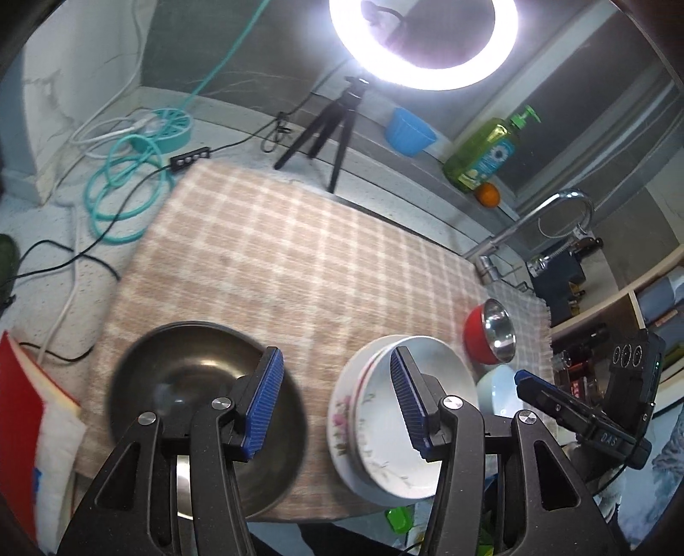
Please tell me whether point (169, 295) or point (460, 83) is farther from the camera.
point (460, 83)

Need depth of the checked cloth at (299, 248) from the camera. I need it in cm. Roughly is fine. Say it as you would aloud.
thirty-two centimetres

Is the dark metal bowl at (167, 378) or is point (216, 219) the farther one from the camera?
point (216, 219)

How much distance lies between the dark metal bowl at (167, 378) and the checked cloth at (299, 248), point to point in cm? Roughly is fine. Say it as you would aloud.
twenty-two centimetres

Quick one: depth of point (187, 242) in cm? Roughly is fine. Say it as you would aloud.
twenty-five centimetres

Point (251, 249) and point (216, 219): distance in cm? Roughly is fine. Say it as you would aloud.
six centimetres

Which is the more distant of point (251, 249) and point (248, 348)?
point (251, 249)

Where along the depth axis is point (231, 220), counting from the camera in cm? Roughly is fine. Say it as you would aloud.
twenty-nine centimetres

